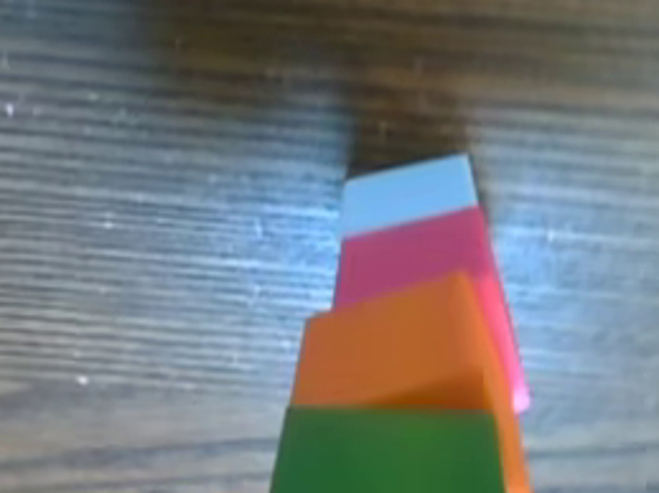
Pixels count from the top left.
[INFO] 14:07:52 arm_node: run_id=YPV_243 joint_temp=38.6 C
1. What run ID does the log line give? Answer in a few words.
YPV_243
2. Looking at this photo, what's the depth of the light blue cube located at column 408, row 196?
Roughly 156 millimeters.
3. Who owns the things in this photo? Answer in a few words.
Can't tell from the photo.
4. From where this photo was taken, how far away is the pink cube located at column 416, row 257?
Roughly 135 millimeters.
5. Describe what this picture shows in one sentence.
Green, orange, pink and light blue blocks appear to be stacked on a dark, wood-grained surface, seen from above.
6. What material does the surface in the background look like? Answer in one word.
Wood
